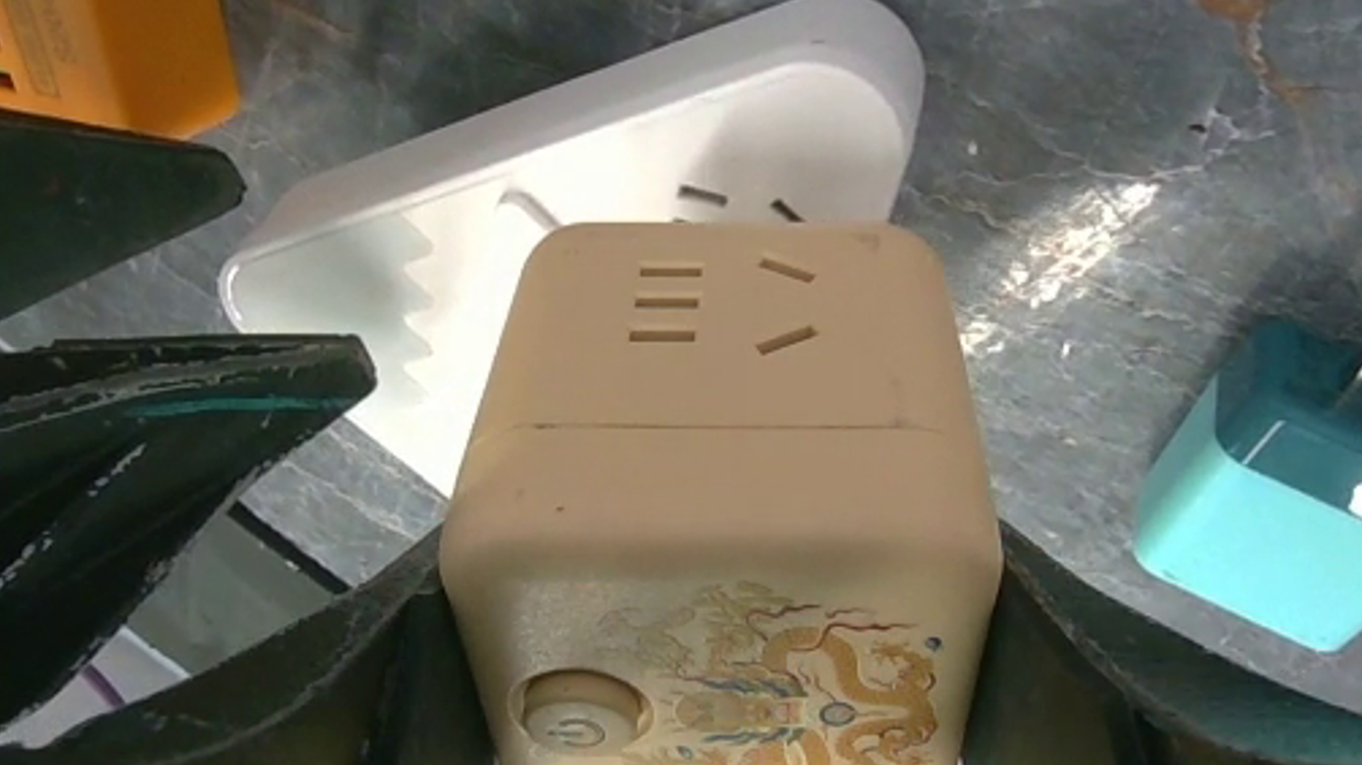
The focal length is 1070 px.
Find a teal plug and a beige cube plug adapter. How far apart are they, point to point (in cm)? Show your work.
Teal plug: at (1317, 489), depth ≈ 16.5 cm
Beige cube plug adapter: at (728, 503), depth ≈ 10.2 cm
Offset across the image ≈ 9.1 cm
Depth offset = 16.5 - 10.2 = 6.3 cm
Straight-line distance = sqrt(offset across the image^2 + depth offset^2) = sqrt(9.1^2 + 6.3^2) = 11.1 cm
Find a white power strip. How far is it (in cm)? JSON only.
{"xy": [630, 164], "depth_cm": 16.6}
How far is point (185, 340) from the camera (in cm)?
16.4
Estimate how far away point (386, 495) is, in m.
0.309
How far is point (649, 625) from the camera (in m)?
0.105
